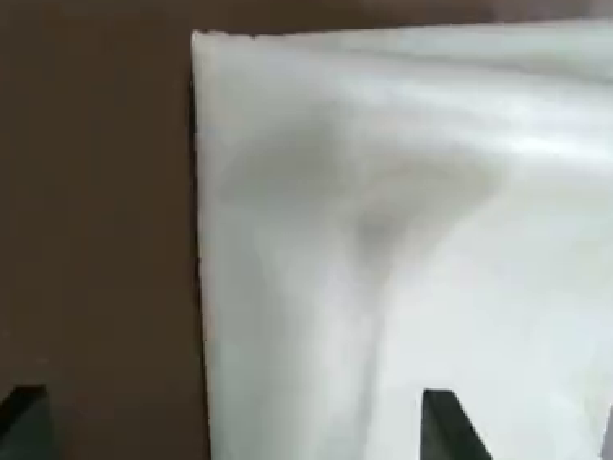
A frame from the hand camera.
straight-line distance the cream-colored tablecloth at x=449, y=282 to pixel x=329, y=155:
7 centimeters
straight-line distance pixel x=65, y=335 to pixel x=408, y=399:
12 centimeters
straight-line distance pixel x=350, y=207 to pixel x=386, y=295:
3 centimeters
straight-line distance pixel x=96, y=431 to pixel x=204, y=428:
4 centimeters
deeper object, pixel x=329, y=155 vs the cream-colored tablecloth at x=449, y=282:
the cream-colored tablecloth at x=449, y=282
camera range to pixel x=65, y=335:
17 centimeters
